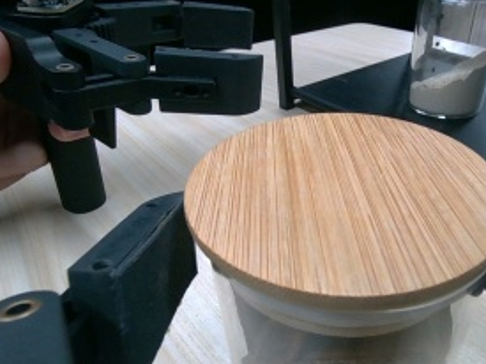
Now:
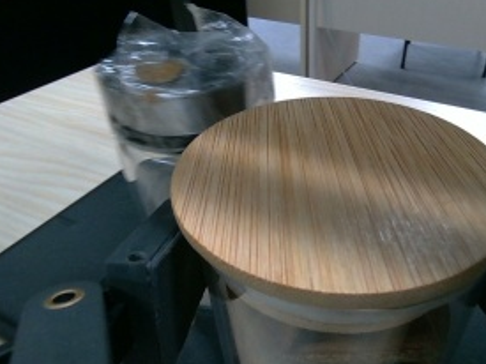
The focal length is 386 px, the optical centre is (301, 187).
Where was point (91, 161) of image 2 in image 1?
[340, 67]
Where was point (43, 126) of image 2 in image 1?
[305, 50]
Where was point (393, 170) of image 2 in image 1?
moved
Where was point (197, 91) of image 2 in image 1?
out of view
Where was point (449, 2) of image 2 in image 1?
out of view
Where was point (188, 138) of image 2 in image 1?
out of view
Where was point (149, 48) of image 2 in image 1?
out of view
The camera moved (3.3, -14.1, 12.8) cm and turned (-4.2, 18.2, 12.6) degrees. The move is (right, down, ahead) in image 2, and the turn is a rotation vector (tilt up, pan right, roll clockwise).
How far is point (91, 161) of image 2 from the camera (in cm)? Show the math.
Match in image 1: (340, 67)
Lens distortion: small
With the camera's turn undone = (340, 67) rotated by (4.2, -18.2, -12.6) degrees = (184, 39)
Parallax in y = 39 - 161 = -122 px
Pixels from centre = 39 - 187 = -148 px
Depth = (focal length * move down - pixels from centre * move ahead) / parallax = (386 * (-14.1) - (-148) * 12.8) / (-122) = (-5442.6 - (-1894.4)) / (-122) = -3548.2 / (-122) = 29.1 cm
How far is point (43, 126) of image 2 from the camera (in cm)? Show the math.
Match in image 1: (305, 50)
Lens distortion: small
With the camera's turn undone = (305, 50) rotated by (4.2, -18.2, -12.6) degrees = (140, 24)
Parallax in y = 24 - 126 = -102 px
Pixels from centre = 24 - 187 = -163 px
Depth = (focal length * move down - pixels from centre * move ahead) / parallax = (386 * (-14.1) - (-163) * 12.8) / (-102) = (-5442.6 - (-2086.4)) / (-102) = -3356.2 / (-102) = 32.9 cm
